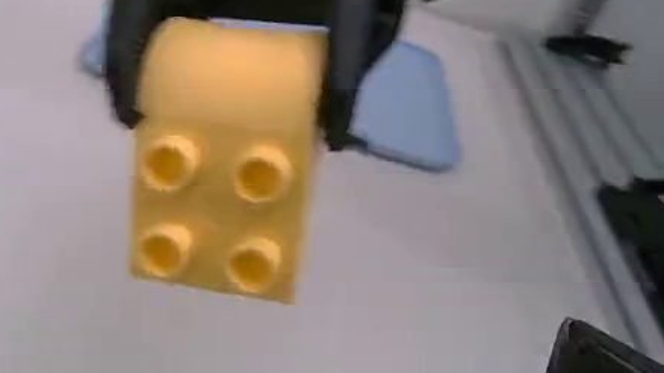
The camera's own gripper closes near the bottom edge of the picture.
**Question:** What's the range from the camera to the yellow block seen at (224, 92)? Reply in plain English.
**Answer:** About 9.9 cm from the camera.

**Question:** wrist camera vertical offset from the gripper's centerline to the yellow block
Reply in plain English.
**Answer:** Target offset 3.7 cm up.

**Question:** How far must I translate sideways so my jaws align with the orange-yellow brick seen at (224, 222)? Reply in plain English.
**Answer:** About 0.6 cm left.

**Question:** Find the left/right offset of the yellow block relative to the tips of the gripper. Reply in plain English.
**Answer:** Roughly 0.6 cm left.

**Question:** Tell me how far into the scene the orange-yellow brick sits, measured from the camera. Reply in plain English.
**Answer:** Depth: 10.1 cm.

